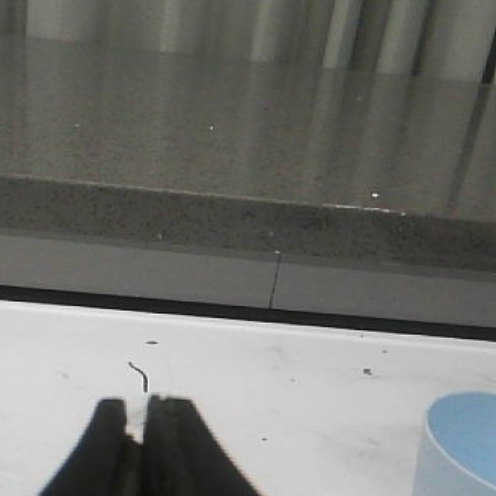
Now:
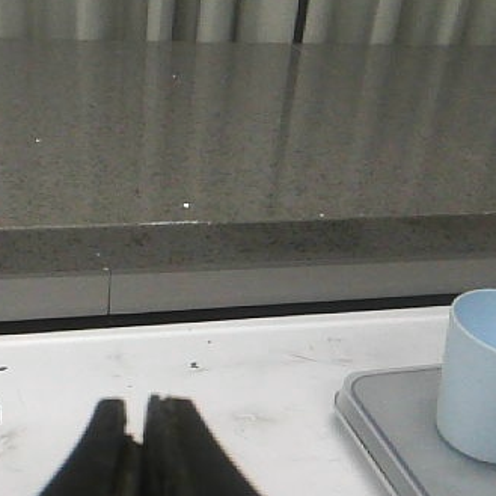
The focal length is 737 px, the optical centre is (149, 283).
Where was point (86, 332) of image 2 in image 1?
[245, 322]
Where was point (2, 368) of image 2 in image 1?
[153, 342]
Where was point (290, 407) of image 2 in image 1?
hidden
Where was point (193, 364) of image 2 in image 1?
[366, 370]
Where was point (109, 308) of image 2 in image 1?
[273, 299]
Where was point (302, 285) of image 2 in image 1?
out of view
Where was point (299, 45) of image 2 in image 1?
[488, 85]
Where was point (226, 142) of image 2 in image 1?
[416, 150]
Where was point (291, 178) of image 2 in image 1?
out of view
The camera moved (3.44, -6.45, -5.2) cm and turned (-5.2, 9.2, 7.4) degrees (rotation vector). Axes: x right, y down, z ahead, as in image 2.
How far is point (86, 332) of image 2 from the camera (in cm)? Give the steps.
In image 1: (245, 322)
Lens distortion: small
Without the rotation = (245, 322) rotated by (5.2, -9.2, -7.4) degrees = (126, 250)
Disparity in y = 250 - 332 = -82 px
Pixels from centre = 250 - 283 = -33 px
Depth = (focal length * move down - pixels from centre * move ahead) / disparity = (737 * (-6.45) - (-33) * (-5.2)) / (-82) = (-4753.65 - 171.6) / (-82) = -4925.25 / (-82) = 60.1 cm
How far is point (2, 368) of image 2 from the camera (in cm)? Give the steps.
In image 1: (153, 342)
Lens distortion: small
Without the rotation = (153, 342) rotated by (5.2, -9.2, -7.4) degrees = (37, 282)
Disparity in y = 282 - 368 = -86 px
Pixels from centre = 282 - 283 = -1 px
Depth = (focal length * move down - pixels from centre * move ahead) / disparity = (737 * (-6.45) - (-1) * (-5.2)) / (-86) = (-4753.65 - 5.2) / (-86) = -4758.85 / (-86) = 55.3 cm
